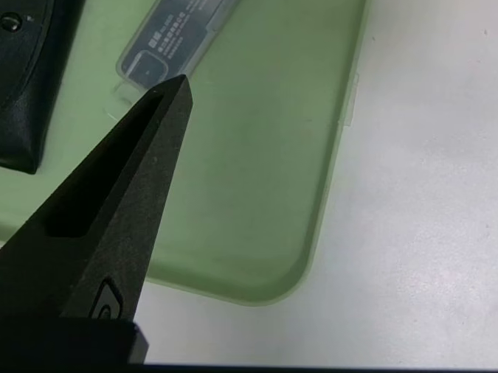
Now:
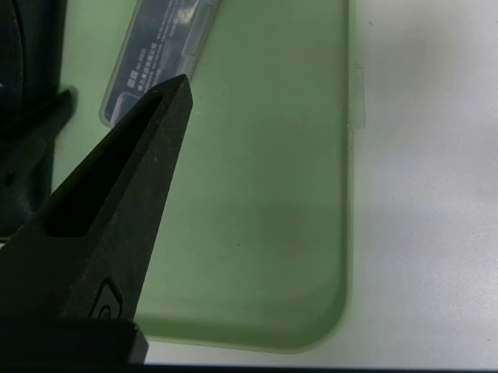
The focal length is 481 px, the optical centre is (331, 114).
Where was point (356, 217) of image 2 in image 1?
[327, 199]
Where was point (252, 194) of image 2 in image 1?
[240, 163]
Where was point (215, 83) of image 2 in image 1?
[228, 60]
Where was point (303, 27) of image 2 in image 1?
[316, 29]
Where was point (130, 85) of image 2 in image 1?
[151, 45]
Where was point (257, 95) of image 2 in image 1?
[263, 78]
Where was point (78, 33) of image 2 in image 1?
out of view
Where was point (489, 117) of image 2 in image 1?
[454, 138]
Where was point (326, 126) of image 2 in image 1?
[318, 117]
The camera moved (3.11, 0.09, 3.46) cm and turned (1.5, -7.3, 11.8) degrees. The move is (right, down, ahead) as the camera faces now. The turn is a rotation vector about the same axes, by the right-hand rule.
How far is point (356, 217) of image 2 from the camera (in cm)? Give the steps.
Match in image 1: (327, 199)
Lens distortion: small
Without the rotation = (327, 199) rotated by (-1.5, 7.3, -11.8) degrees = (407, 205)
Disparity in x = 407 − 356 = 51 px
Pixels from centre = 407 − 331 = 76 px
Depth = (focal length × move right − pixels from centre × move ahead) ÷ disparity = (481 × 3.11 − 76 × 3.46) ÷ 51 = (1495.91 − 262.96) ÷ 51 = 1232.95 ÷ 51 = 24.2 cm
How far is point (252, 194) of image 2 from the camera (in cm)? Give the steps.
Match in image 1: (240, 163)
Lens distortion: small
Without the rotation = (240, 163) rotated by (-1.5, 7.3, -11.8) degrees = (315, 186)
Disparity in x = 315 − 252 = 63 px
Pixels from centre = 315 − 331 = -16 px
Depth = (focal length × move right − pixels from centre × move ahead) ÷ disparity = (481 × 3.11 − (-16) × 3.46) ÷ 63 = (1495.91 − (-55.36)) ÷ 63 = 1551.27 ÷ 63 = 24.6 cm
